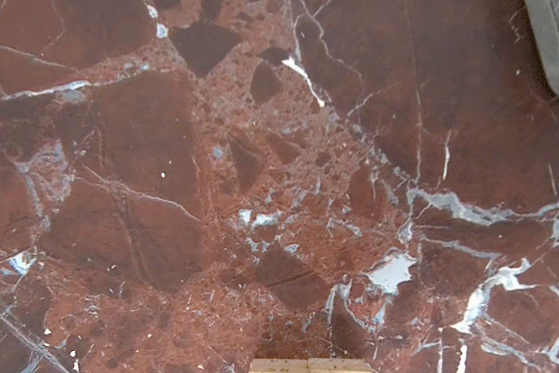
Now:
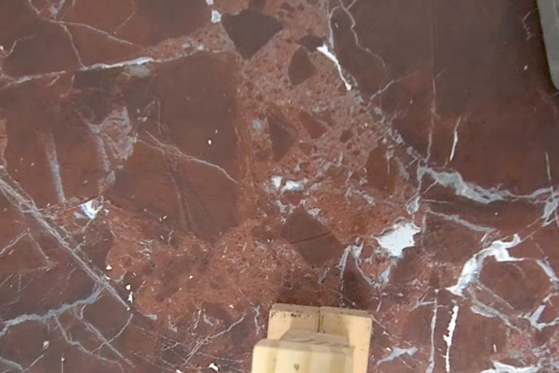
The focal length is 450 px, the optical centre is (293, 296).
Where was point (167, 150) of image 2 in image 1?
[112, 187]
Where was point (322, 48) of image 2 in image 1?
[288, 61]
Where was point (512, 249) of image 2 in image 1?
[521, 276]
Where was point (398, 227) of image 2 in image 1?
[390, 259]
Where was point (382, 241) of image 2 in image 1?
[374, 277]
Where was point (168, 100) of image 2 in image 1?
[110, 129]
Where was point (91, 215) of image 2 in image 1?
[23, 270]
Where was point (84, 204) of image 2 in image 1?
[13, 257]
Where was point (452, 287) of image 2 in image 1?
[458, 324]
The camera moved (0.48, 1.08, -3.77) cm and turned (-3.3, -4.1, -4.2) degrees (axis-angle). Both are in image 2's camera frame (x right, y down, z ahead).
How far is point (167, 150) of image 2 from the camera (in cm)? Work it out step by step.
Match in image 1: (112, 187)
Lens distortion: small, but non-square pixels can throw off triangulation
Estimated depth: about 25.1 cm
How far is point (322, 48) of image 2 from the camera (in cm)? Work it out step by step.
Match in image 1: (288, 61)
Lens distortion: small, but non-square pixels can throw off triangulation
Estimated depth: about 23.7 cm
